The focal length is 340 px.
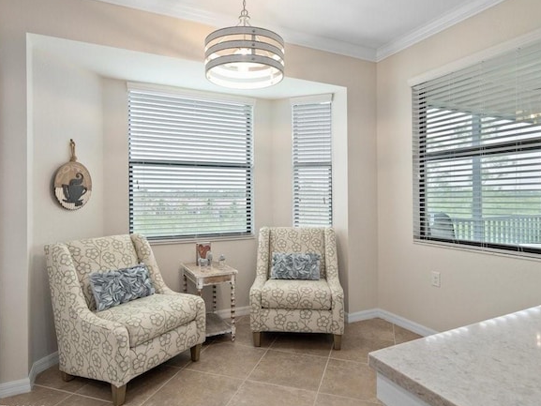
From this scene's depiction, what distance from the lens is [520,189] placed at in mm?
2421

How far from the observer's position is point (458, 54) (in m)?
2.82

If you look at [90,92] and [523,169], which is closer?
[523,169]

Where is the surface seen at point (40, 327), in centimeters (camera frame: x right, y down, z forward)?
(-174, 94, 264)

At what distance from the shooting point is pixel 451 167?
2.91 meters

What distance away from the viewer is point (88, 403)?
221 centimetres

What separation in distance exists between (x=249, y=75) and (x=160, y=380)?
2.23 meters

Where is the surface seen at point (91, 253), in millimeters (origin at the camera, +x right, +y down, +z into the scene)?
(-1375, 388, 2667)

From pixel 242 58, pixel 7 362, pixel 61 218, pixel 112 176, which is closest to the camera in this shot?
pixel 242 58

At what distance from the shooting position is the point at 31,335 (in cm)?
248

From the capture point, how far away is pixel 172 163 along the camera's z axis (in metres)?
3.57

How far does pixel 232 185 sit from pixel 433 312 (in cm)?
235

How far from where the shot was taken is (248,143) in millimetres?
3914

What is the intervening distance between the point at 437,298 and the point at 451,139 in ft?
4.58

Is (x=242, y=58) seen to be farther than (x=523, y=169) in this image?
No

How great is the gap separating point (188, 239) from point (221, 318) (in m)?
0.87

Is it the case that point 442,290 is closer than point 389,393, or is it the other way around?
point 389,393

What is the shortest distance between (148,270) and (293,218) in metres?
1.68

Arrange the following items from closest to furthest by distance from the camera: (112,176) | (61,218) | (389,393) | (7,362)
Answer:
(389,393)
(7,362)
(61,218)
(112,176)

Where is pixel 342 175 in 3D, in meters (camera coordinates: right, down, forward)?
(0.75, -0.28, 3.57)

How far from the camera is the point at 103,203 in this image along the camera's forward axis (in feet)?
10.8

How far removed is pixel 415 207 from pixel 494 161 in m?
0.81

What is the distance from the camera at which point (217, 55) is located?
7.11ft
